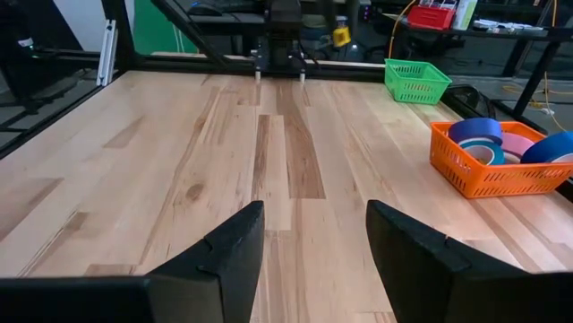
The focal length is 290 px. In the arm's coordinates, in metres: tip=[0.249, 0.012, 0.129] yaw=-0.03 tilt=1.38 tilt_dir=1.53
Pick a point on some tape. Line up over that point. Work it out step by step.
Tape: pixel (551, 151)
Going straight down, the gripper lands: below the image
Offset right in the image ≈ 0.292 m
Offset up in the image ≈ 0.205 m
Image right, in the arm's axes = (cos(yaw), sin(yaw)) = (cos(-0.03), sin(-0.03)) = (1.000, -0.030)
Image up, in the arm's axes = (-sin(yaw), cos(yaw)) = (0.030, 1.000)
Move = offset right · image right + offset up · image up = 0.292 · (1.000, -0.030) + 0.205 · (0.030, 1.000) = (0.298, 0.196) m
Goal = tip + move = (0.249, 0.012) + (0.298, 0.196) = (0.547, 0.208) m
Length of the move = √(0.298² + 0.196²) = 0.357 m
Lined up already (within 0.02 m)? 0.357 ≥ 0.02, so no
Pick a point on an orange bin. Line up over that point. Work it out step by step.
Orange bin: pixel (482, 180)
Going straight down, the gripper lands: below the image
Offset right in the image ≈ 0.216 m
Offset up in the image ≈ 0.191 m
Image right, in the arm's axes = (cos(yaw), sin(yaw)) = (cos(-0.03), sin(-0.03)) = (1.000, -0.030)
Image up, in the arm's axes = (-sin(yaw), cos(yaw)) = (0.030, 1.000)
Move = offset right · image right + offset up · image up = 0.216 · (1.000, -0.030) + 0.191 · (0.030, 1.000) = (0.222, 0.185) m
Goal = tip + move = (0.249, 0.012) + (0.222, 0.185) = (0.471, 0.197) m
Length of the move = √(0.222² + 0.185²) = 0.289 m
Lined up already (within 0.02 m)? 0.289 ≥ 0.02, so no
